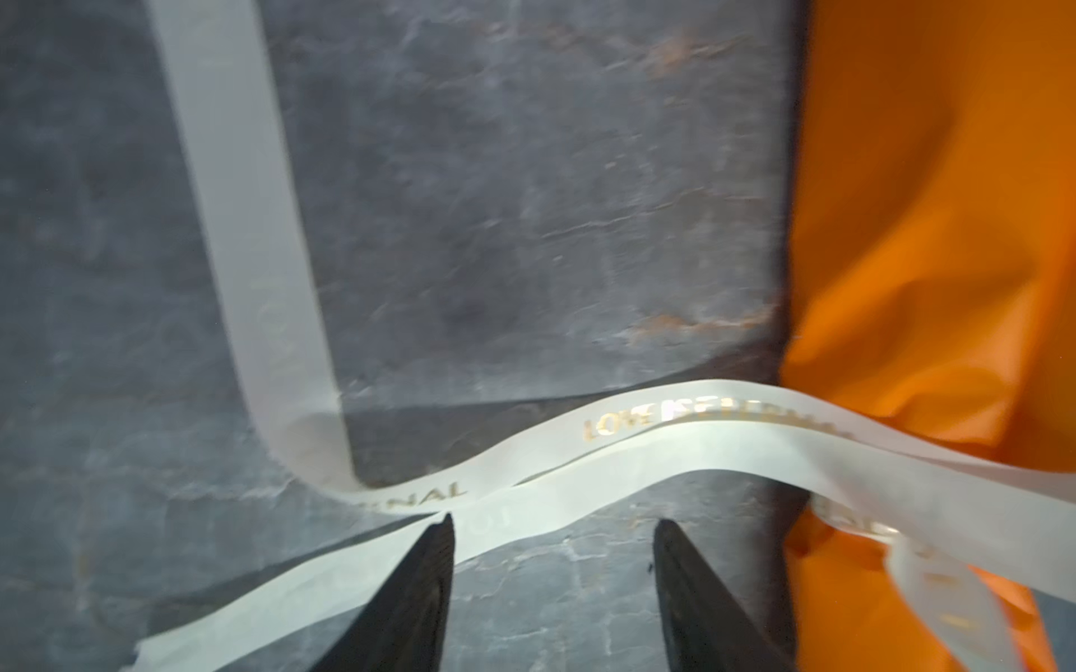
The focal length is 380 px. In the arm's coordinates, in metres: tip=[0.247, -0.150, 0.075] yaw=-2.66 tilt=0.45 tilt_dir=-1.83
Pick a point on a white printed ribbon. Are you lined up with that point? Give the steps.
White printed ribbon: pixel (992, 514)
Going straight down, the gripper lands at: (492, 446)
Offset right in the picture ≈ 0.136 m
Offset up in the picture ≈ -0.005 m
Picture right, in the arm's axes = (cos(yaw), sin(yaw)) = (cos(-2.66), sin(-2.66)) = (-0.886, -0.463)
Picture up, in the arm's axes = (-sin(yaw), cos(yaw)) = (0.463, -0.886)
Move = offset right × picture right + offset up × picture up = 0.136 × (-0.886, -0.463) + (-0.005) × (0.463, -0.886) = (-0.123, -0.059) m
Target = tip + move = (0.247, -0.150) + (-0.123, -0.059) = (0.124, -0.209) m
Distance to move = √((-0.123)² + (-0.059)²) = 0.136 m
Lined up (within 0.02 m)? 0.136 ≥ 0.02, so no
